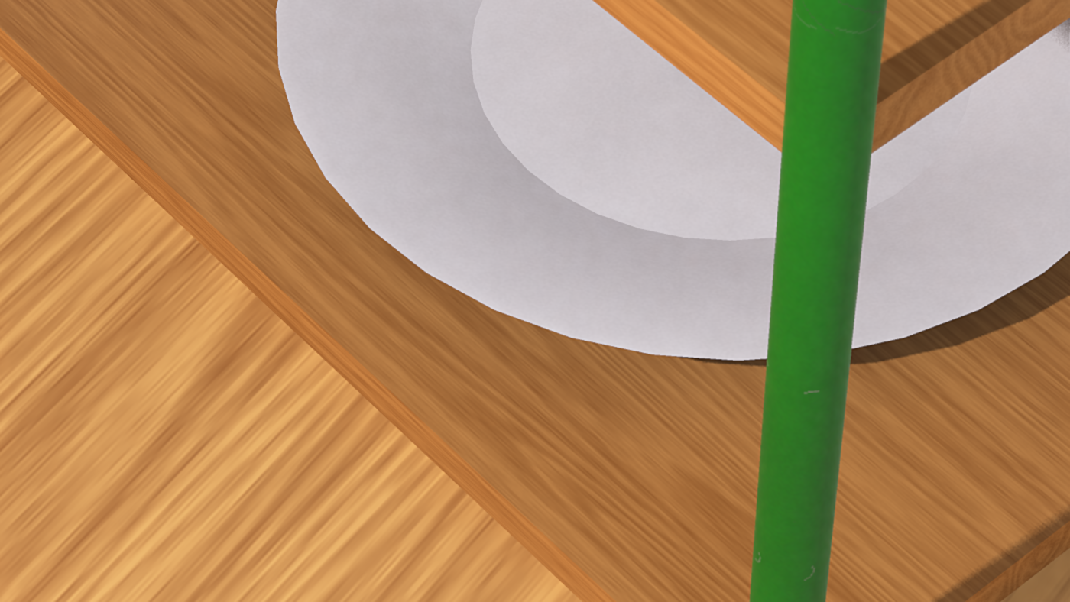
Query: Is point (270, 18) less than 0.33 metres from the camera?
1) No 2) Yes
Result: 1
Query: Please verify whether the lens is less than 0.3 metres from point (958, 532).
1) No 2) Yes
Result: 1
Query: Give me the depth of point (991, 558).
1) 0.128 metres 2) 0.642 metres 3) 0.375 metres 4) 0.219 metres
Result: 2
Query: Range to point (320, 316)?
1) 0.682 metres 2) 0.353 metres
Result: 1
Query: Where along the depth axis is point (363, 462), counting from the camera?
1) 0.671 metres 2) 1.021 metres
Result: 1
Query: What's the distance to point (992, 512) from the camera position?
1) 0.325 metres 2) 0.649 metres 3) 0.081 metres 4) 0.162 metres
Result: 2
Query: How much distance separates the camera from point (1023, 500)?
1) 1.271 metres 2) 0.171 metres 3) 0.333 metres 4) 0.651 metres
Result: 4
